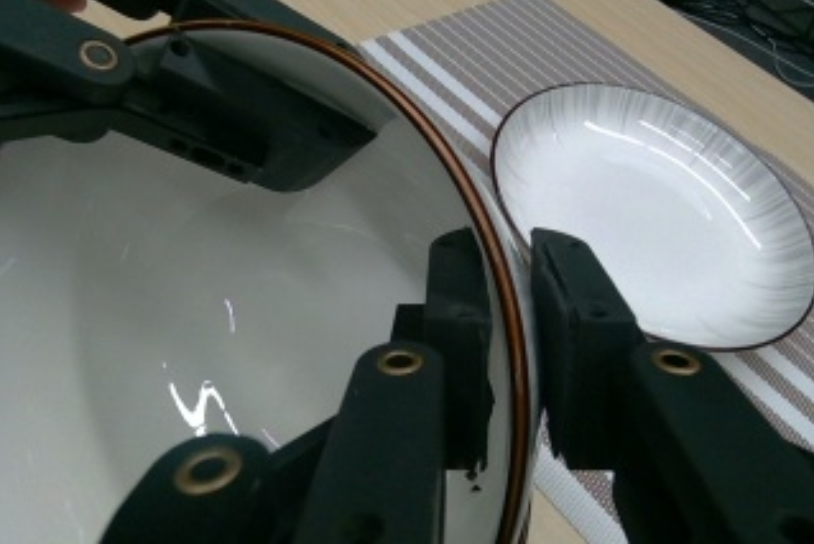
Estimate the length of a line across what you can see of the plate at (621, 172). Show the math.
True size ≈ 17.9 cm
Edge pixels: (519, 104), (799, 318)
Apparent size = √((799 - 519)² + (318 - 104)²) = 352 px
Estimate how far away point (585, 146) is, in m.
0.34
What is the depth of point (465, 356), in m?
0.07
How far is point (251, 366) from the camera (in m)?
0.14
